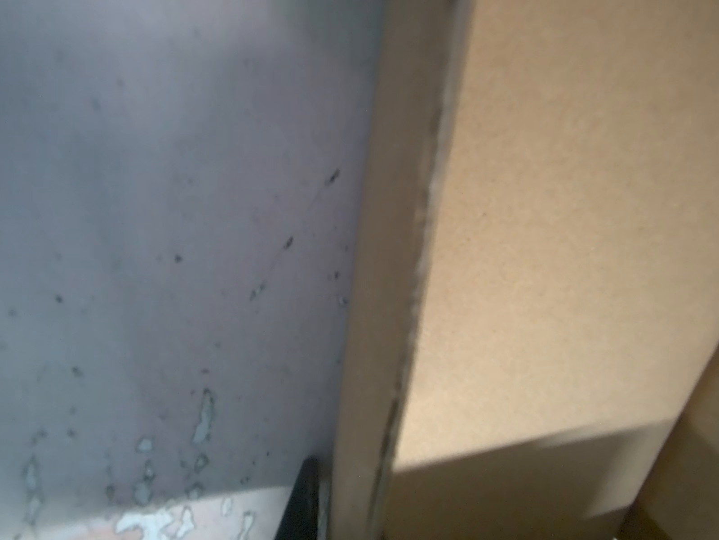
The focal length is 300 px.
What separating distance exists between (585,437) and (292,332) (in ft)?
0.40

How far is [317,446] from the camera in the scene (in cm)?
8.8

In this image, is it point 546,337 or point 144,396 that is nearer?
point 144,396

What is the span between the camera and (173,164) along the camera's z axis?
58 mm

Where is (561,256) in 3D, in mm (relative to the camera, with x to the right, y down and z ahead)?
(55, -3, 90)

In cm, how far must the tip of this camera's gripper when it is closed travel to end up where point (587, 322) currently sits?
9.0

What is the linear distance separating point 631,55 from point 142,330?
12.5 cm

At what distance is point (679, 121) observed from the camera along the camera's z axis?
0.09m

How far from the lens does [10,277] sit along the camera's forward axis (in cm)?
5.3

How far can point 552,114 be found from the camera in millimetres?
78

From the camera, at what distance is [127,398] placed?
6.7 cm

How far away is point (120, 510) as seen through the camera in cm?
7.4

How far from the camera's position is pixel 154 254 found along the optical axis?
61mm

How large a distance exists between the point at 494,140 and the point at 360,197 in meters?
0.03

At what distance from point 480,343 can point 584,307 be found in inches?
1.35

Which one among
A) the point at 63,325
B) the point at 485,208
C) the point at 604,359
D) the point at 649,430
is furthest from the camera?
the point at 649,430

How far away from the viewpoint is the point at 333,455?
0.09 metres

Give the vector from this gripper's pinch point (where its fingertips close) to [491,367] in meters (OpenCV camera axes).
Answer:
(0.050, -0.027, 0.006)

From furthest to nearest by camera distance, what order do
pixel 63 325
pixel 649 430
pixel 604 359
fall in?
pixel 649 430, pixel 604 359, pixel 63 325

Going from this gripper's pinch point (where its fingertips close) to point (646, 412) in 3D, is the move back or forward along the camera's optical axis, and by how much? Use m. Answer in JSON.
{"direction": "forward", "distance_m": 0.037}

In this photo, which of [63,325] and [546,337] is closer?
[63,325]

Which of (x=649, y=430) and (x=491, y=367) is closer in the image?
(x=491, y=367)

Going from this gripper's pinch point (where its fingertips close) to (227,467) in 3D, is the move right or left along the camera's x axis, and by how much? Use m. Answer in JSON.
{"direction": "left", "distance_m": 0.028}

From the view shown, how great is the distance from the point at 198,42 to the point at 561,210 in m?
0.09

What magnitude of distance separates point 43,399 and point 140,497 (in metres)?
0.04

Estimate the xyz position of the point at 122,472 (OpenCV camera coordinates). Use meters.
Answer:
(-0.064, 0.051, 0.071)

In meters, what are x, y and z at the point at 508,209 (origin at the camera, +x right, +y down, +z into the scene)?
(0.037, -0.014, 0.083)
